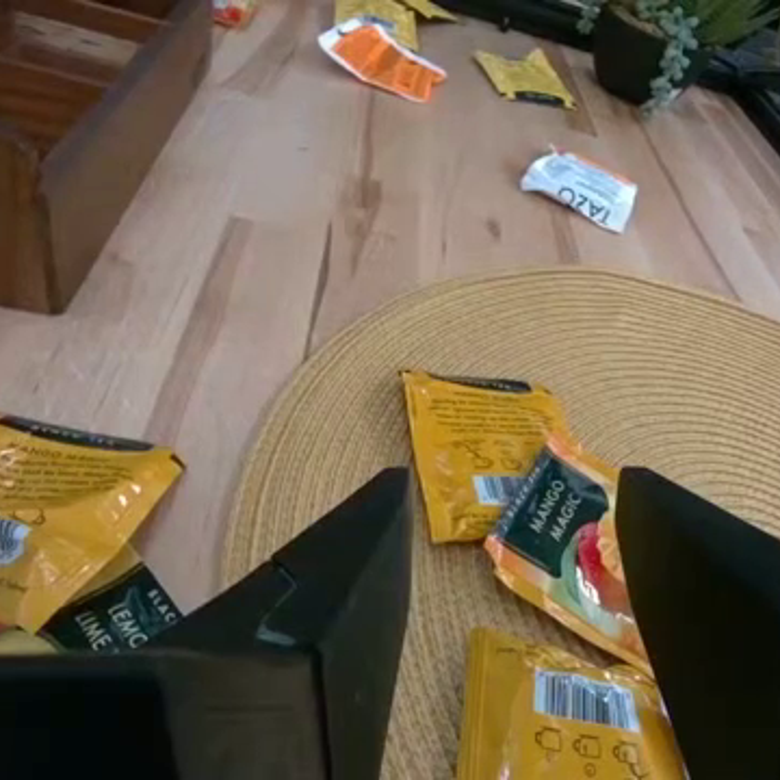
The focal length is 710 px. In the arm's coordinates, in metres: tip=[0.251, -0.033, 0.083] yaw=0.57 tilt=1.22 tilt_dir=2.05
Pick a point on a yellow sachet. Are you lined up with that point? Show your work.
Yellow sachet: pixel (482, 421)
Going straight down, the gripper lands at: (406, 751)
Error right in the image ≈ 0.018 m
Error up in the image ≈ 0.110 m
Image right, in the arm's axes = (cos(yaw), sin(yaw)) = (cos(0.57), sin(0.57)) = (0.842, 0.540)
Image up, in the arm's axes = (-sin(yaw), cos(yaw)) = (-0.540, 0.842)
Move = error right × image right + error up × image up = 0.018 × (0.842, 0.540) + 0.110 × (-0.540, 0.842) = (-0.044, 0.102) m
Target = tip + move = (0.251, -0.033) + (-0.044, 0.102) = (0.207, 0.069) m
Distance to move = √((-0.044)² + 0.102²) = 0.111 m
Lined up (within 0.02 m)? 0.111 ≥ 0.02, so no
